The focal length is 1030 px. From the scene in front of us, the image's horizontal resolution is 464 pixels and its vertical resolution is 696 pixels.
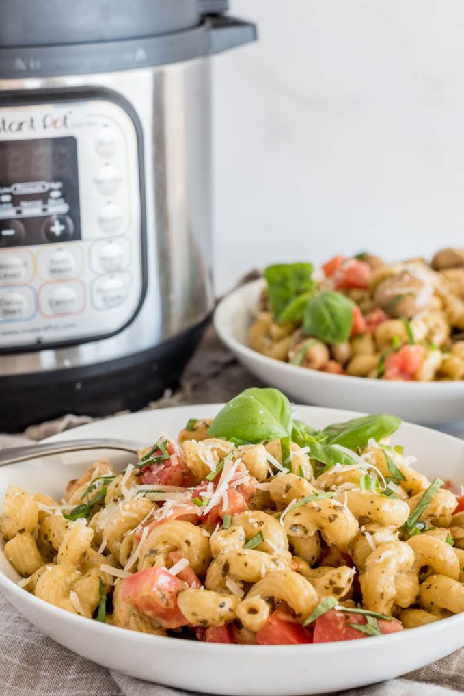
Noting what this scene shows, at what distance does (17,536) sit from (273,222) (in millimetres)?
904

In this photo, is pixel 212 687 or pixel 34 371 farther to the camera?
pixel 34 371

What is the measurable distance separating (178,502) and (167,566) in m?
0.05

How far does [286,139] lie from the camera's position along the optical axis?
1.49 m

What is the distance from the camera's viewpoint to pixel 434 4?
4.64 feet

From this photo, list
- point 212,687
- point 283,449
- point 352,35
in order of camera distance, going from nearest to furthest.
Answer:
point 212,687
point 283,449
point 352,35

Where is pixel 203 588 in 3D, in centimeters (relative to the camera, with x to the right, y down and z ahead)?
(-2, 14, 62)

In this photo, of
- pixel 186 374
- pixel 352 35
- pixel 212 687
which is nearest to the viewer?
pixel 212 687

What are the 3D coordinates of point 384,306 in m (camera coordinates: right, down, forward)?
(0.16, -0.04, 1.05)

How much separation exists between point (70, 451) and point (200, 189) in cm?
32

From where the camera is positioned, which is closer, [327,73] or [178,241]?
[178,241]

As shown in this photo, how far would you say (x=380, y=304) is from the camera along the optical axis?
3.47 feet

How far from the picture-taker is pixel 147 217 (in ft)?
3.12

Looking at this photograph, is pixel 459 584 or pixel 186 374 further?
pixel 186 374

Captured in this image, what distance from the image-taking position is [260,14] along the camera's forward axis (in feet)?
4.64

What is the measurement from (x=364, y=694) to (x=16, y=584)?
228 millimetres

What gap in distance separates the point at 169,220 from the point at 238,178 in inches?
21.5

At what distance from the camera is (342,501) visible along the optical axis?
2.20 feet

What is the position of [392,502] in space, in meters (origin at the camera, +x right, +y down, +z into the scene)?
(0.10, 0.10, 0.66)

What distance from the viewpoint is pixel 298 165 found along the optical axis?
59.0 inches

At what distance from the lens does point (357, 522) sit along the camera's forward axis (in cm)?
67

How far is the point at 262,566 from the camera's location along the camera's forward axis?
0.60m

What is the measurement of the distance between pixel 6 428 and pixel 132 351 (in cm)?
14
